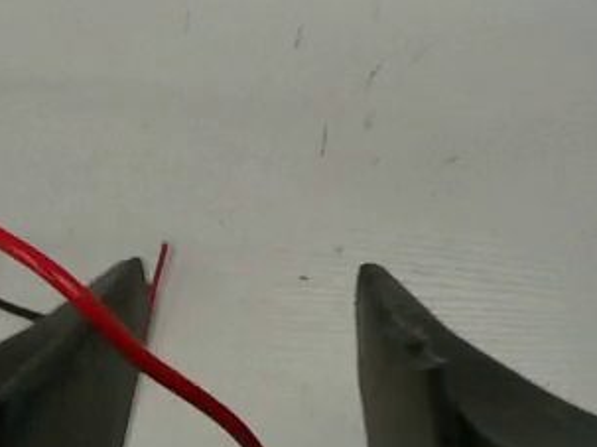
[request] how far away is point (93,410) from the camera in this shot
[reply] 10.4 centimeters.
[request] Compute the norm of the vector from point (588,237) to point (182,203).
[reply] 19.8 centimeters.
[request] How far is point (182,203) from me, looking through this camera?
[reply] 39.7 centimeters.
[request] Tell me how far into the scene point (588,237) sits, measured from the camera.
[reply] 35.9 centimeters.
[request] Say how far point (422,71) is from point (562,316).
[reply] 13.6 centimeters.
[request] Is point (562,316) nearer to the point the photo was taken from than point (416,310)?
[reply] No.
